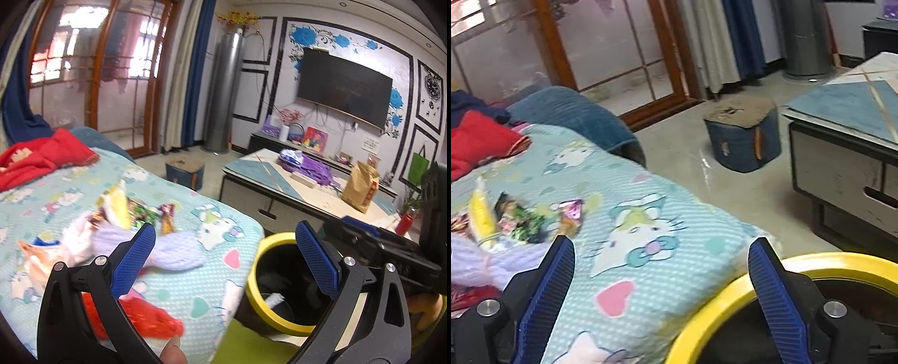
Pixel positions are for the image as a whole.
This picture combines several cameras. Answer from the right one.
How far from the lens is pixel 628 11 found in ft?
6.33

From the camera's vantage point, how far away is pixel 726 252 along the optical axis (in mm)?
295

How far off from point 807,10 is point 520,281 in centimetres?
234.7

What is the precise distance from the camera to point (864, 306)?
28.3 cm

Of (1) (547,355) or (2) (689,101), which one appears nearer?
(1) (547,355)

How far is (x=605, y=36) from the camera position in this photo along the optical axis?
1.92 m

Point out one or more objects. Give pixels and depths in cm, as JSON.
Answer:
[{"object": "blue stool", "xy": [739, 134], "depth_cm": 128.9}, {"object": "green wrapper", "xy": [522, 222], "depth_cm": 34.5}]

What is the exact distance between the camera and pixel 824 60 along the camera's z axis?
2065 mm

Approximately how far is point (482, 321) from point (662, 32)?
227.7cm

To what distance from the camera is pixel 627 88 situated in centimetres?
213.7

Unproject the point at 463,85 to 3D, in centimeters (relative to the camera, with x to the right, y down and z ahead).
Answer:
(-124.2, -55.2, 157.1)

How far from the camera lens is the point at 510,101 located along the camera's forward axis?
176.0cm

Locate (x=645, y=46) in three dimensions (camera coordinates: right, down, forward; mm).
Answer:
(-192, -922, 2088)

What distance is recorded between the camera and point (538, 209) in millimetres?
422

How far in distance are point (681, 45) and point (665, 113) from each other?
49.0 centimetres

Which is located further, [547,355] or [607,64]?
[607,64]

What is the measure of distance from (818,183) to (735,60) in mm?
1447

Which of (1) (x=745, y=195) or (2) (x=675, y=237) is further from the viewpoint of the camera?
(1) (x=745, y=195)
